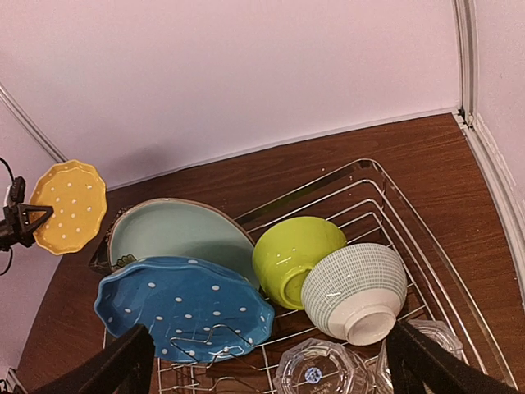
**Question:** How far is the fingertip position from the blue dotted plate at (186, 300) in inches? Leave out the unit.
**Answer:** 7.8

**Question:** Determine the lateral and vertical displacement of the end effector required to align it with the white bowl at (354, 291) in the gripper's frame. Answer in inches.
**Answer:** right: 2.9, down: 3.0

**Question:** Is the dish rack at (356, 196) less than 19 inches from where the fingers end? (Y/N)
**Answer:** Y.

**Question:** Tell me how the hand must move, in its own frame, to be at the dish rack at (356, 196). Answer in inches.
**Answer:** right: 5.4, down: 3.3, forward: 12.6

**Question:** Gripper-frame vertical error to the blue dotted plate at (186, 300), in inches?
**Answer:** down: 4.6

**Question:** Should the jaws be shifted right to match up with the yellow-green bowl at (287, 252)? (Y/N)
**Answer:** Y.

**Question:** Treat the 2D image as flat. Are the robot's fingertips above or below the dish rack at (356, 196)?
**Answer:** Below.

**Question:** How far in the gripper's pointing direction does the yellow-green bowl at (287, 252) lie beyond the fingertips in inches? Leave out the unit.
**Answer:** 6.4

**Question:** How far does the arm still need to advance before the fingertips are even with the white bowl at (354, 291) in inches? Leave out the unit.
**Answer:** 4.2

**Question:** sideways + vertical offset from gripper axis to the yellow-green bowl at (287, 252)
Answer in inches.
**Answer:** right: 0.7, down: 2.8

